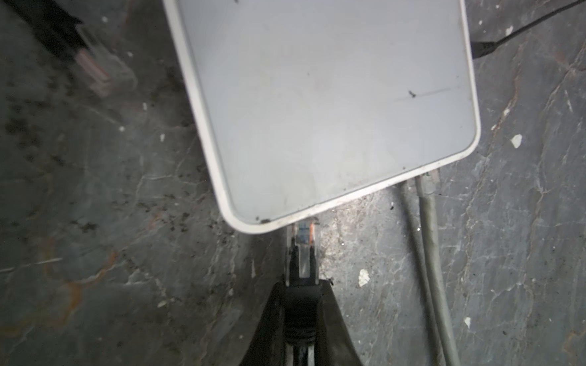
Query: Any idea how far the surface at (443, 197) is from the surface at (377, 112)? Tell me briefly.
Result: Close to 2.5 in.
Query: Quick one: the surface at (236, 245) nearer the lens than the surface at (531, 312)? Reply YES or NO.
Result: YES
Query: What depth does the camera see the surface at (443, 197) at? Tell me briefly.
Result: The camera is 4.4 in from the surface at (443, 197).
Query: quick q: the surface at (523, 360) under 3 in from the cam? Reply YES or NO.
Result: NO
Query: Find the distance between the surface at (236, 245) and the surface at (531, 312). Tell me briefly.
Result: 7.0 in or so.
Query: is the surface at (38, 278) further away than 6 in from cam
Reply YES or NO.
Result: NO
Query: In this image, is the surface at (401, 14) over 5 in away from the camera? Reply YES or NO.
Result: NO
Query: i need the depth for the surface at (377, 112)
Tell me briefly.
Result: 3.2 in or so.
